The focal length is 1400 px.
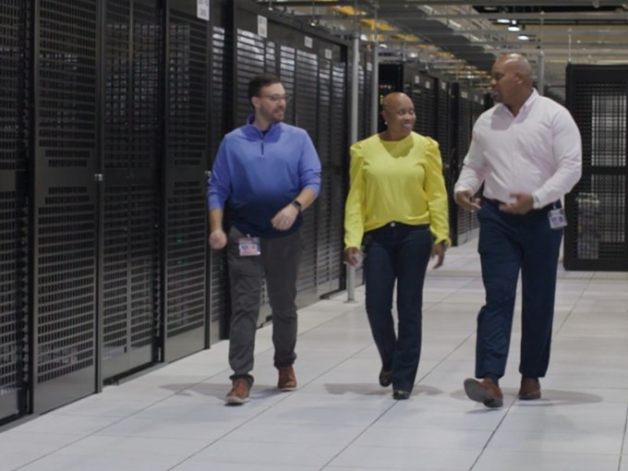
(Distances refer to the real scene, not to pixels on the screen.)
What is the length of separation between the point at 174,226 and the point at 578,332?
9.81ft

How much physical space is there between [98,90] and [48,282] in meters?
1.04

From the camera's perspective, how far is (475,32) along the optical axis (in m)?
14.4

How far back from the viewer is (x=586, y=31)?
1524cm

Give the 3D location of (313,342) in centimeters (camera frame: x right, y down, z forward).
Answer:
(0, 66, 861)

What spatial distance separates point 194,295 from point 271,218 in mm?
1778

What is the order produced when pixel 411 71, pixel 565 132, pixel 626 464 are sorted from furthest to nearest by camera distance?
pixel 411 71, pixel 565 132, pixel 626 464

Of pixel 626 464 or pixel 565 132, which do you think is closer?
pixel 626 464

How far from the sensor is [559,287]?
12.6m

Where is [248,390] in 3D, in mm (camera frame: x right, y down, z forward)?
(-298, 708, 6385)

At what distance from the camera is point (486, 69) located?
19713 mm

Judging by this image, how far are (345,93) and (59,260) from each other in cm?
617

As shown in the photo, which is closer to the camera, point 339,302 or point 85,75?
point 85,75

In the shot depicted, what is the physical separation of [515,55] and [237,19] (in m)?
2.73

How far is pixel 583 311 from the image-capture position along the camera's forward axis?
34.6ft

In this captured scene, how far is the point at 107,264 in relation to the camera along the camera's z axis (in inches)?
268

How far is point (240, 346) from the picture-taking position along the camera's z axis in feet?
21.0

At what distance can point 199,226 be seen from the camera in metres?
8.14

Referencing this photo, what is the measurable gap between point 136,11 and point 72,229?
4.55 ft

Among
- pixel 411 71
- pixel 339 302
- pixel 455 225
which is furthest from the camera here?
pixel 455 225

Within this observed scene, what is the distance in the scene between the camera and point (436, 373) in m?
7.34

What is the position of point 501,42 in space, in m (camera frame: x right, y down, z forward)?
(2.15, -2.21, 16.01)

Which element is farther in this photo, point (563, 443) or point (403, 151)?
point (403, 151)
